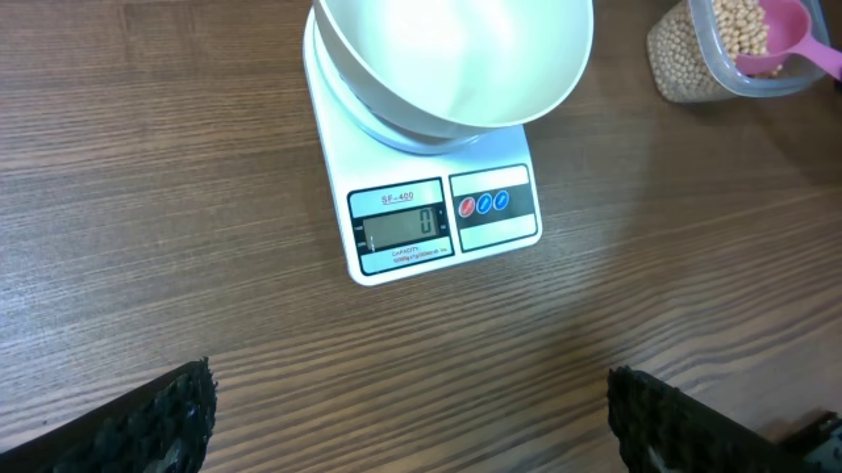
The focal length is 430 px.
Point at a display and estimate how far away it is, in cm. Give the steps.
Pixel: (411, 225)
Edges: (364, 236), (435, 221)
Size in pixels = sqrt((435 - 364)**2 + (236 - 221)**2) = 73 px
Actual size ~ 5.0 cm
Distance from the camera = focal length * actual size / size in pixels = 430 * 5.0 / 73 = 29.5 cm
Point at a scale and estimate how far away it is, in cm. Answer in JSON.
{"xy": [437, 195], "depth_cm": 29.3}
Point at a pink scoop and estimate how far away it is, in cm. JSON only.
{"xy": [787, 20], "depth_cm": 37.1}
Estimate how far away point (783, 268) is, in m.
0.447
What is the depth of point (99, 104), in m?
0.247
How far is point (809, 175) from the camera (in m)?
0.483
